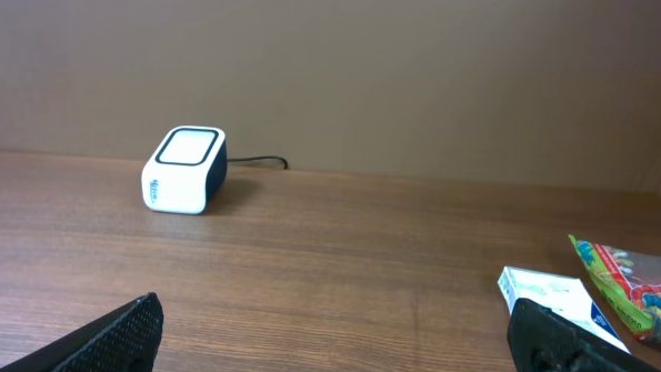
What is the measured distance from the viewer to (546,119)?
0.574 metres

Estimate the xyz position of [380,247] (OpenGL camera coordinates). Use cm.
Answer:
(6.2, -7.5, -44.6)

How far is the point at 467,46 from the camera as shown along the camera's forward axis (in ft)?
1.756

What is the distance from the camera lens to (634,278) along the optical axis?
382mm

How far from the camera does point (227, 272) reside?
0.393 m

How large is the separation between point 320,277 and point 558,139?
46.7cm

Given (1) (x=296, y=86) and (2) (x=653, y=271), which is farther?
(1) (x=296, y=86)

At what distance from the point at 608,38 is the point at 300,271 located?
21.70 inches

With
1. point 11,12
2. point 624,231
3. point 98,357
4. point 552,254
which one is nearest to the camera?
point 98,357

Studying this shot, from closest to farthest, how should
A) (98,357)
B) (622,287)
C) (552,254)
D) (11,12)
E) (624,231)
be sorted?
(98,357)
(622,287)
(552,254)
(624,231)
(11,12)

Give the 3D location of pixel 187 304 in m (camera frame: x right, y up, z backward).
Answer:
(-0.138, -0.115, -0.350)

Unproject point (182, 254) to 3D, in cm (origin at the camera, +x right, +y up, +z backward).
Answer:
(-17.1, -8.0, -41.9)

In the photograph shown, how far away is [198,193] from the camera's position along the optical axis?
482 millimetres

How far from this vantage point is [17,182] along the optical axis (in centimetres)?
56.5

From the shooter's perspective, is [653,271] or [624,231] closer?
[653,271]

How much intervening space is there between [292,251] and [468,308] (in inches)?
7.95

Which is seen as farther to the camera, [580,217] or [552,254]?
[580,217]

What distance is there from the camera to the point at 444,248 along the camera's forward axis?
1.472ft

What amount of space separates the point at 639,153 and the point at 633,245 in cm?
21.0

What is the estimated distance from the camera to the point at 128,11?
0.553 m

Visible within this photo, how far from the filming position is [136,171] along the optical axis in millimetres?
618

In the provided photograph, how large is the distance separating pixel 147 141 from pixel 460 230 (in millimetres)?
548

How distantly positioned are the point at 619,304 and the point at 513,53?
14.39 inches
